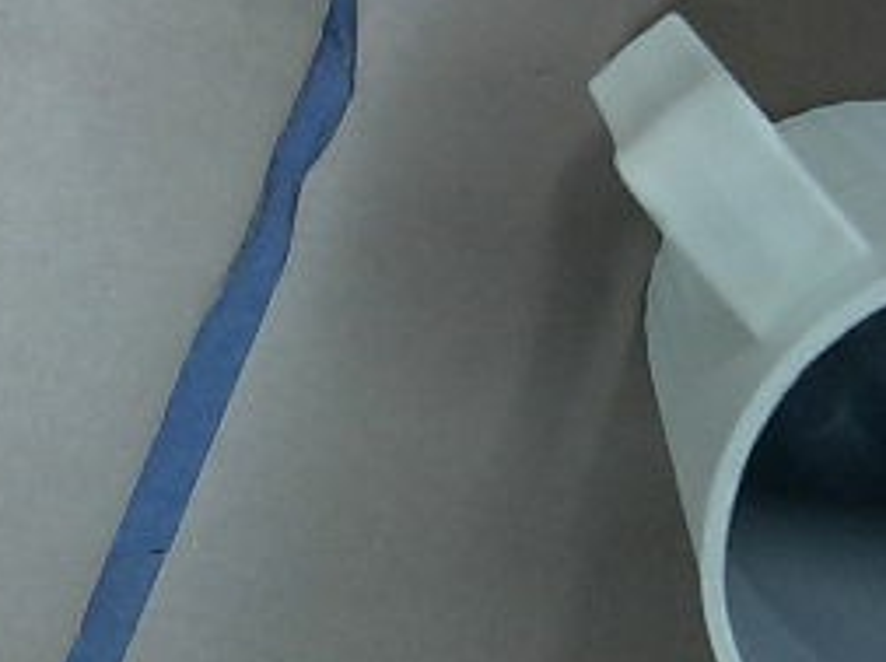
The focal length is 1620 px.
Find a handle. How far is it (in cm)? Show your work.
Location: (705, 162)
Edge pixels: (660, 221), (773, 127)
Size in pixels = √((773 − 660)² + (221 − 127)²) = 147 px
Real size ≈ 1.8 cm
Distance from the camera = focal length × real size / size in pixels = 1620 × 1.8 / 147 = 19.8 cm
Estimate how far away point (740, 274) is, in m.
0.201
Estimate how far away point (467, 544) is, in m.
0.308
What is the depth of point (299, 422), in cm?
30.0
